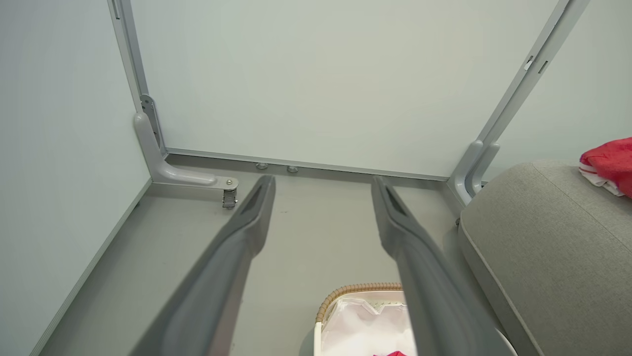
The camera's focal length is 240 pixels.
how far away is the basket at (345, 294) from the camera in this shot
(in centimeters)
38.5 centimeters.
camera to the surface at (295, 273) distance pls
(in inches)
21.0 inches.
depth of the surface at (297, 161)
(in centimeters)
75.7 centimeters.
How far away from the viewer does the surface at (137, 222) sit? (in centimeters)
53.7 centimeters.
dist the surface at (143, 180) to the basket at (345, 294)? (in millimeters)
526 millimeters.
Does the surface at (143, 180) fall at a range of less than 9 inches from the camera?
No.
